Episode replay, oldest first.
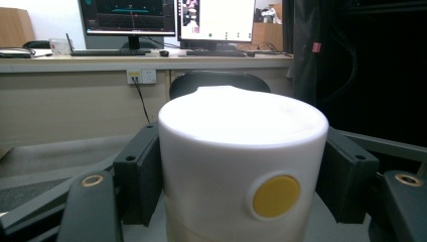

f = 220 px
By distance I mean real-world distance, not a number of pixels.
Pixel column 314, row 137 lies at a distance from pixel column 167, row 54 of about 1.48 m.
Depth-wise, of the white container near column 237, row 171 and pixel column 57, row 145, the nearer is the white container near column 237, row 171.
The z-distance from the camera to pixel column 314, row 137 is 0.06 m.
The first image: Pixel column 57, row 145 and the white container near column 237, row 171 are 1.99 m apart.
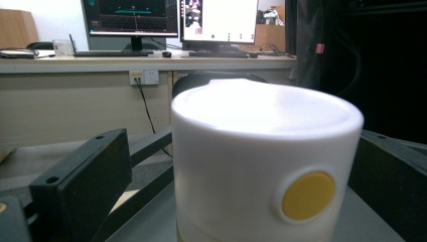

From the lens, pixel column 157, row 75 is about 1.35 m away.
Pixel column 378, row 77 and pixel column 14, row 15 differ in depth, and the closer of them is pixel column 378, row 77.
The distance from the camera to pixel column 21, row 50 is 1.24 m.
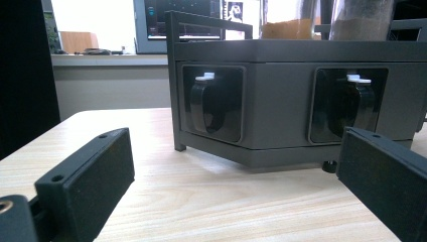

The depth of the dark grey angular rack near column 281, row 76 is 0.18 m.
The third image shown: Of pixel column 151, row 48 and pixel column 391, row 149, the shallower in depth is pixel column 391, row 149.
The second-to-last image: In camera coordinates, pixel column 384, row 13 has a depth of 1.04 m.
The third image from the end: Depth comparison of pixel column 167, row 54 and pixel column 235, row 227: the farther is pixel column 167, row 54.
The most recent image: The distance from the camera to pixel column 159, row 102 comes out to 1.58 m.
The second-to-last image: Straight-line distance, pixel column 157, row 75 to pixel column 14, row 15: 2.87 m.
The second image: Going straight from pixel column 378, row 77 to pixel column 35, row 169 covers 2.15 m.
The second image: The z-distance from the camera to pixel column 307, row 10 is 1.24 m.
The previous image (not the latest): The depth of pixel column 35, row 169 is 1.40 m.
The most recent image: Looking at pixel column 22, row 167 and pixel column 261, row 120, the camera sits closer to pixel column 261, row 120.
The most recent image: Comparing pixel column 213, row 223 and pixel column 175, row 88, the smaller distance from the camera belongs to pixel column 213, row 223.
